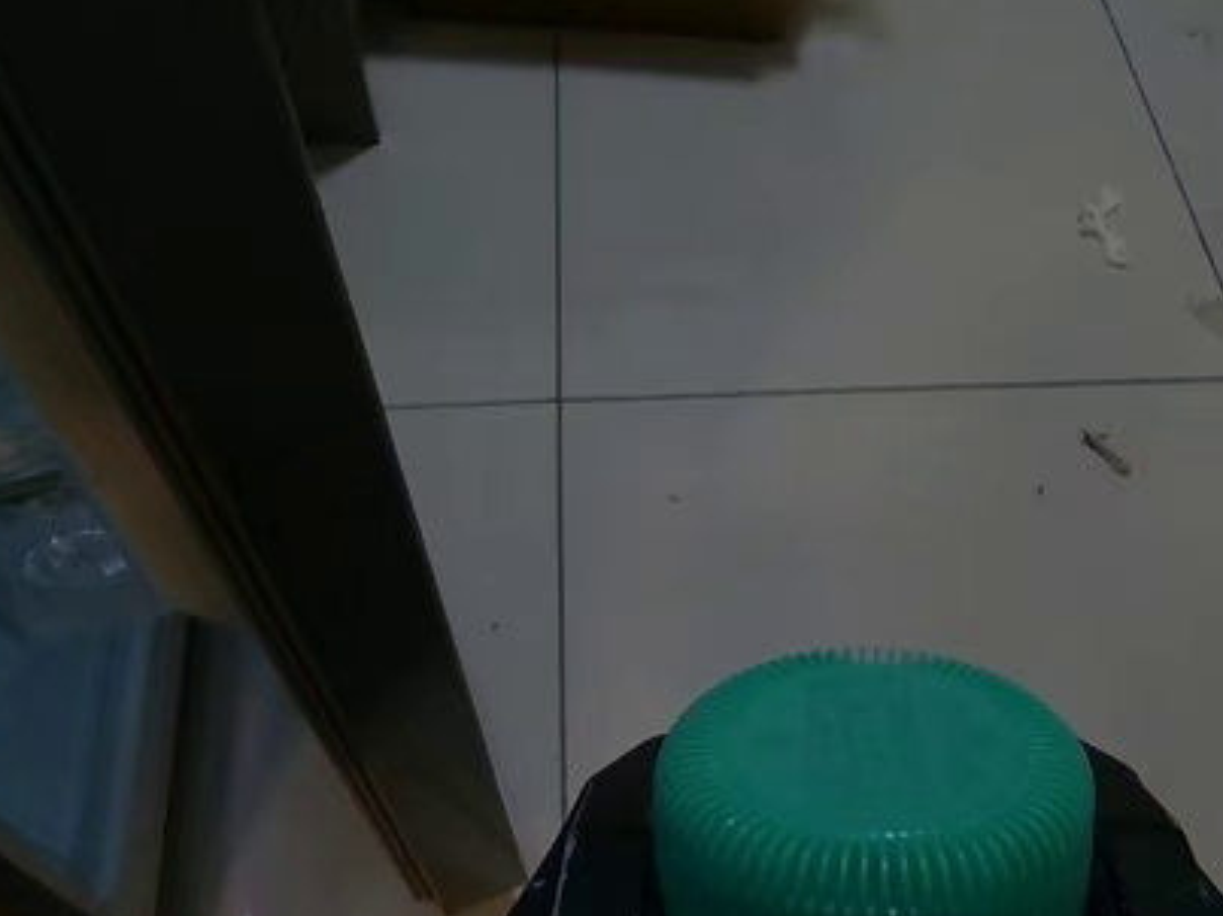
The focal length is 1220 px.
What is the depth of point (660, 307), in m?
0.891
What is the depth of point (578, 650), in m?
0.752
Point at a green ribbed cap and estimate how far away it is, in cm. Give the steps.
Position in the image: (875, 817)
Edges: (657, 859), (1087, 859)
Apparent size = 1087 - 657 = 430 px
Physical size: about 2.4 cm
Depth = focal length * physical size / apparent size = 1220 * 2.4 / 430 = 6.8 cm
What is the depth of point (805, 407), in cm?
85.6
